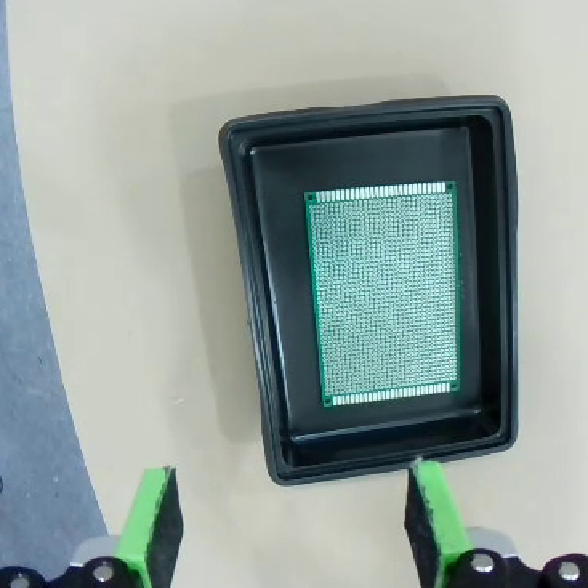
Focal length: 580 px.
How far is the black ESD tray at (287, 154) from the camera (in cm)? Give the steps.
Physical size ~ 13.3 cm
Opposite edges: (249, 303), (515, 265)
Size in pixels = sqrt((515 - 249)**2 + (303 - 265)**2) = 269 px
Depth = focal length * physical size / size in pixels = 580 * 13.3 / 269 = 28.7 cm
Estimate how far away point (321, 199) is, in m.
0.29
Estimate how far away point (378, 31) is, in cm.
26.6
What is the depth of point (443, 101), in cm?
24.6
